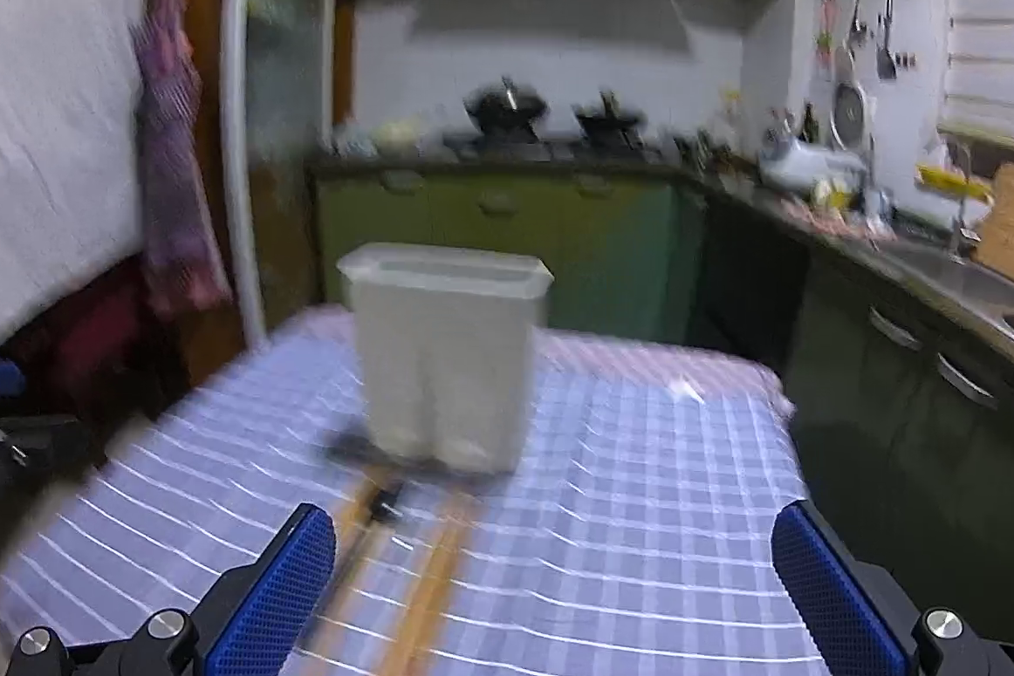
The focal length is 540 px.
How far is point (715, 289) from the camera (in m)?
1.54
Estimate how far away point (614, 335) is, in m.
2.11
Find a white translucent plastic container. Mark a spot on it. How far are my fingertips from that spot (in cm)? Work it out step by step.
Where the fingertips would meet: pixel (550, 511), depth ~ 12.9 cm
White translucent plastic container: pixel (446, 320), depth ~ 36.9 cm
Ahead = object depth - fingertip depth = 36.9 - 12.9 = 24.0 cm
Right of the fingertips ~ -7.0 cm
Down from the fingertips ~ -6.6 cm
Total distance = sqrt(ahead**2 + right**2 + down**2) = sqrt(24.0**2 + (-7.0)**2 + (-6.6)**2) = 25.9 cm
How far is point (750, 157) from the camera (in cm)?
211.2
